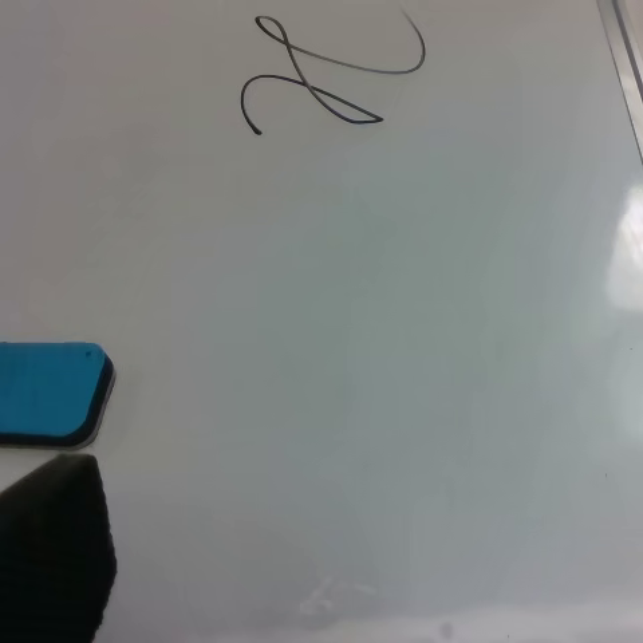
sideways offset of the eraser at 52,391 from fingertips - left by 18.5 cm
